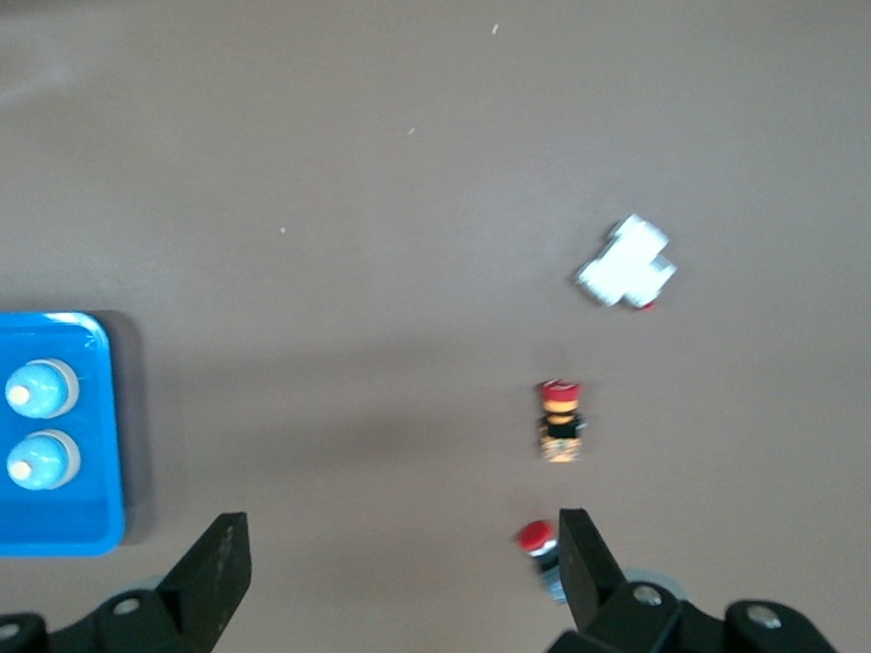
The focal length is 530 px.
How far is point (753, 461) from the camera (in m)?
0.539
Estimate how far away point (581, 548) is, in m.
0.125
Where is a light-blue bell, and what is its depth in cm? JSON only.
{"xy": [44, 387], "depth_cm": 54.5}
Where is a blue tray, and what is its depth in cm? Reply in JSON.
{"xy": [76, 517], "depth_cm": 59.0}
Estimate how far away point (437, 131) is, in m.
0.531
